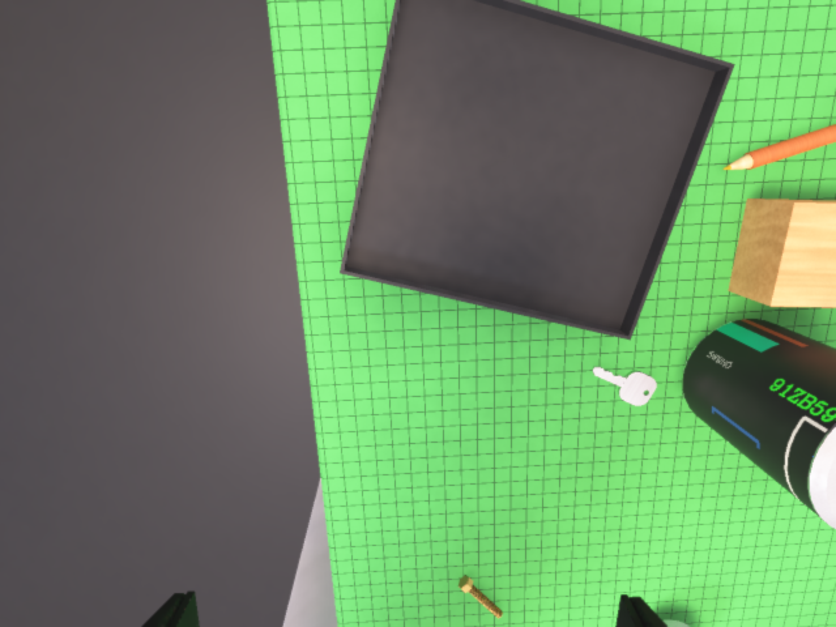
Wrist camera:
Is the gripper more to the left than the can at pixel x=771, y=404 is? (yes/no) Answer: Yes.
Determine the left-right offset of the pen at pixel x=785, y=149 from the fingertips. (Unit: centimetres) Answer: Right 20.5 cm.
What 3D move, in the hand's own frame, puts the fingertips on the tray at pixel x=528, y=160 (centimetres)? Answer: Right 6.5 cm, then up 10.9 cm, then forward 19.0 cm.
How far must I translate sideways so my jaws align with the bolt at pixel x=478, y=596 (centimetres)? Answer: Right 4.7 cm.
